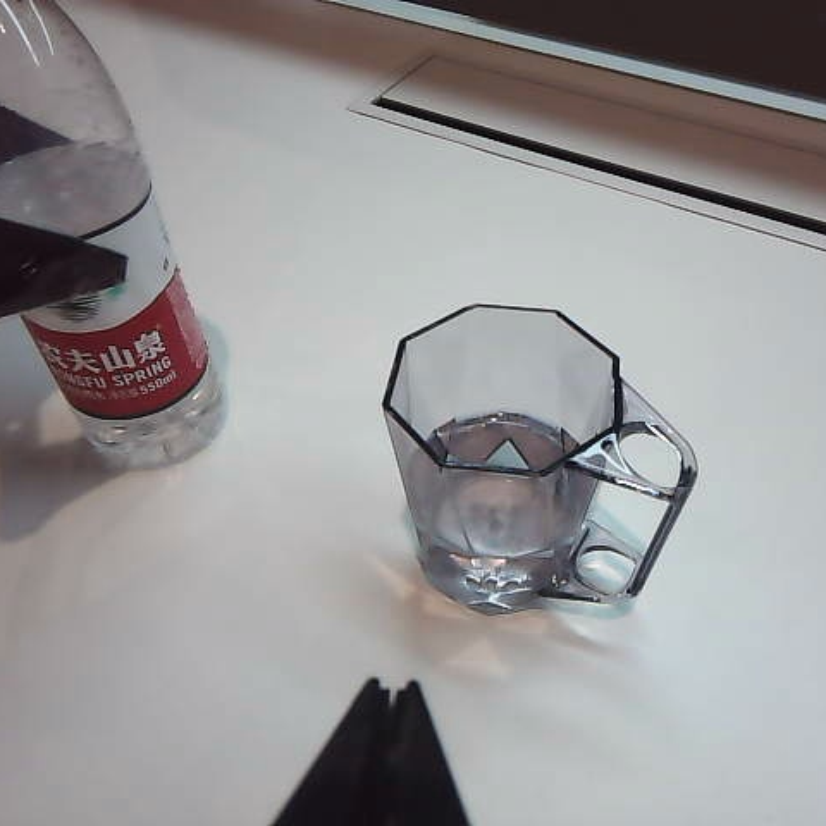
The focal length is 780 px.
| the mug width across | 9.2 cm. |
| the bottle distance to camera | 24.4 cm. |
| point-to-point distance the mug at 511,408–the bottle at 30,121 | 18.9 cm. |
